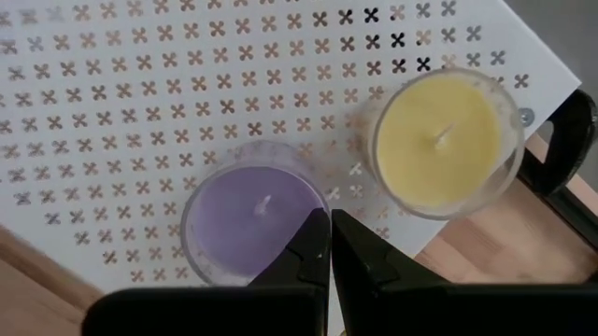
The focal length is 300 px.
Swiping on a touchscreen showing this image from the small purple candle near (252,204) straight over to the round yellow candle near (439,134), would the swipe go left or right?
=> Right.
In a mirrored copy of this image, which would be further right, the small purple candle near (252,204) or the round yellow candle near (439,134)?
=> The small purple candle.
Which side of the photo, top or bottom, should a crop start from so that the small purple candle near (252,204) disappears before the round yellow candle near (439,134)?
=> Bottom.
